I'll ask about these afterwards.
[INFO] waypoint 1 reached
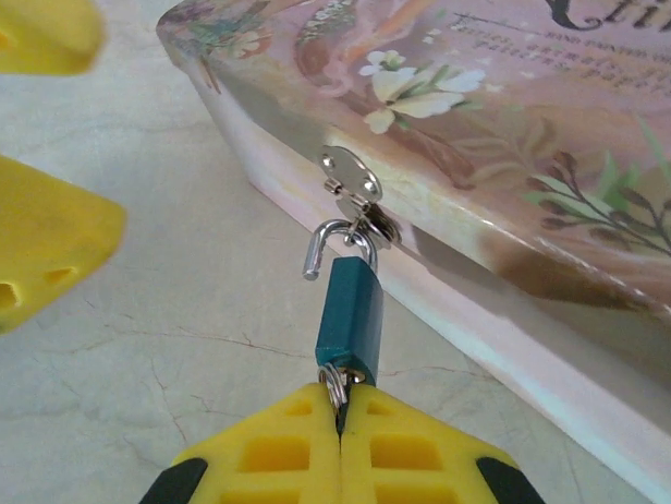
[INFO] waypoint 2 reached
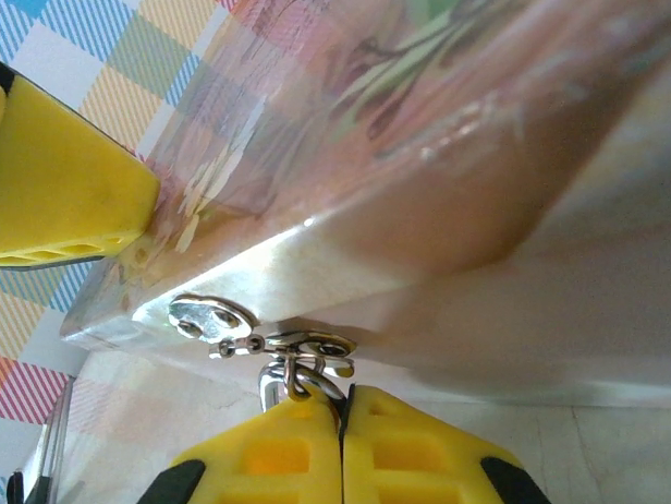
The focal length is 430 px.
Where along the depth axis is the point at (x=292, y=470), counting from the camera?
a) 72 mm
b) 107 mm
a) 72 mm
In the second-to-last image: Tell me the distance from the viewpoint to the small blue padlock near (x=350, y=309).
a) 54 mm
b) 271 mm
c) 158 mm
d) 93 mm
d) 93 mm
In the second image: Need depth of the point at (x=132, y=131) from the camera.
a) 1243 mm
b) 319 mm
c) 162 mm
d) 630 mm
d) 630 mm
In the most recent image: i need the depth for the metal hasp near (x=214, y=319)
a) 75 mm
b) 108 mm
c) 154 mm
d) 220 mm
a) 75 mm
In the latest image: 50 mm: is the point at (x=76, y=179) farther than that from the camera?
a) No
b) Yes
b) Yes
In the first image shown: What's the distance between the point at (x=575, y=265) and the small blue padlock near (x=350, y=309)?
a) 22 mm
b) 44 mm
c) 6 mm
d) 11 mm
b) 44 mm
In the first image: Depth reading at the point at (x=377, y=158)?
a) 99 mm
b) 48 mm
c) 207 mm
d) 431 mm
a) 99 mm
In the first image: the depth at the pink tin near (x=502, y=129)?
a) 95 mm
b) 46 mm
a) 95 mm
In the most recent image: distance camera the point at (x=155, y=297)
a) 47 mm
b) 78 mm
b) 78 mm
